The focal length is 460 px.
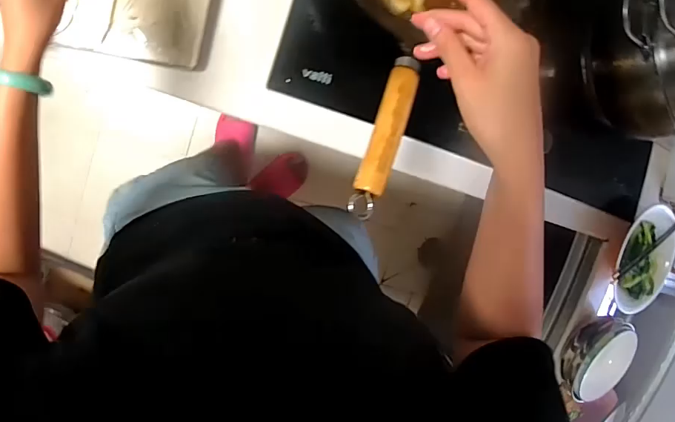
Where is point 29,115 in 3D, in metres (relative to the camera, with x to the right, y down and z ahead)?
(-0.269, -0.078, 0.326)

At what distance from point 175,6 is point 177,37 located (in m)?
0.048

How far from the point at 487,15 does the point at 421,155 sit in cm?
40.7

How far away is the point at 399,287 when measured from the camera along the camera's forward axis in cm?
169.0

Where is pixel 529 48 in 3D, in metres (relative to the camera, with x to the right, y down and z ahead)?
(0.140, -0.102, 0.285)

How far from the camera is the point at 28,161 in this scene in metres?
0.337

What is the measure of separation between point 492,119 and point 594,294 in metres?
0.712

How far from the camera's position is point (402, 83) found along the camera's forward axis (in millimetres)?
469

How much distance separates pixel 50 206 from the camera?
4.392ft

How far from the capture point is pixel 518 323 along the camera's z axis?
389 mm

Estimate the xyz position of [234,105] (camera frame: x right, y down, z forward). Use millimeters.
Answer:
(-143, -148, 610)

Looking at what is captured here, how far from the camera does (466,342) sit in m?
0.416

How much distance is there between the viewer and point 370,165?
0.458 metres

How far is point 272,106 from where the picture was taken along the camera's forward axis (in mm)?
617

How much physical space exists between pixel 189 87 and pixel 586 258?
85.1cm

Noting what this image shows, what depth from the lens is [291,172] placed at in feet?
4.445

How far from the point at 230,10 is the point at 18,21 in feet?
1.108
